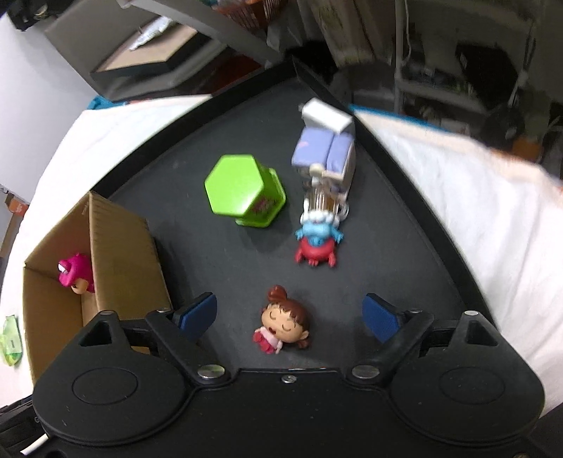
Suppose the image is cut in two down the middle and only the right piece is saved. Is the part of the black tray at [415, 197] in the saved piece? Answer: yes
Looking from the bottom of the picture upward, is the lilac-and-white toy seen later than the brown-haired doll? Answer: yes
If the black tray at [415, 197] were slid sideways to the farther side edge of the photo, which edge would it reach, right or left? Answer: left
